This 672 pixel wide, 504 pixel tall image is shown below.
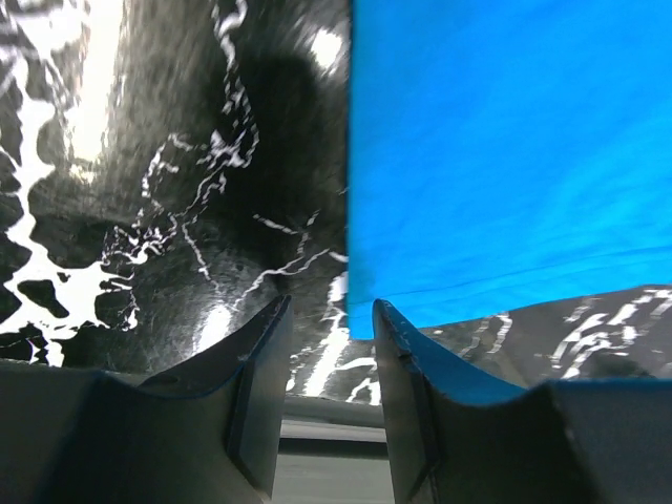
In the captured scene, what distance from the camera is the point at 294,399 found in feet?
0.62

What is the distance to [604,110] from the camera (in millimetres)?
141

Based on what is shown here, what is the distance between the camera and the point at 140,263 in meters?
0.13

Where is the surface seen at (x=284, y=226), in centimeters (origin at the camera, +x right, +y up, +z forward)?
(-1.8, 1.0, 13.9)

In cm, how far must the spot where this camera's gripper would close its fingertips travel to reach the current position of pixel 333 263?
1.7

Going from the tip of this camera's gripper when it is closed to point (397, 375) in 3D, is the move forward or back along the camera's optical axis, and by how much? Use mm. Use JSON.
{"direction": "back", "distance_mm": 53}

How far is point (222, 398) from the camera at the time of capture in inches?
2.44

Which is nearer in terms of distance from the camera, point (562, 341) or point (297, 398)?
point (297, 398)

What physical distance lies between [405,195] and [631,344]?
18.2cm

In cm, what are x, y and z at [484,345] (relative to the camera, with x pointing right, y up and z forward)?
(7.2, -4.4, 19.9)

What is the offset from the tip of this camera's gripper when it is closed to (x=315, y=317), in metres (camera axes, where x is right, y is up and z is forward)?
(-0.007, -0.005, 0.015)

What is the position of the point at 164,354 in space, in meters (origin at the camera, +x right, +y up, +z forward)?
(-0.067, -0.038, 0.158)

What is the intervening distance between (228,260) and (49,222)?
0.05m

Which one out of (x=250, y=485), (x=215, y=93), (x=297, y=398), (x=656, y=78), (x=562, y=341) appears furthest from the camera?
(x=562, y=341)

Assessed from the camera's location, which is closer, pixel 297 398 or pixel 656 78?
pixel 656 78

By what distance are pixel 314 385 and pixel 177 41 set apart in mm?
145

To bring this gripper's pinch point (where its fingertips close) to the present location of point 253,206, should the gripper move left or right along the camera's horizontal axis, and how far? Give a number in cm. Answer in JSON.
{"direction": "left", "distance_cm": 2.5}

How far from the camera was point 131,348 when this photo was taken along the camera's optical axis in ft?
0.50

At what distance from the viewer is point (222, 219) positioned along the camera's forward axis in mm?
133

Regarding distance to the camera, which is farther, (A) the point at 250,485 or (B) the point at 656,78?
(B) the point at 656,78

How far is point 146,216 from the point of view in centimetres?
12.6

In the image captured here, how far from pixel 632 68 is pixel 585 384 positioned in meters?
0.15

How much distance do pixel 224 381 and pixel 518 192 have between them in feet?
0.42

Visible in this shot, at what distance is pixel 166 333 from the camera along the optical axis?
15.2 centimetres

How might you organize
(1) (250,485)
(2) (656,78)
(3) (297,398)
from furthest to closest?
(3) (297,398), (2) (656,78), (1) (250,485)

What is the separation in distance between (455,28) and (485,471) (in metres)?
0.11

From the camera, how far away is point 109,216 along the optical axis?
0.12m
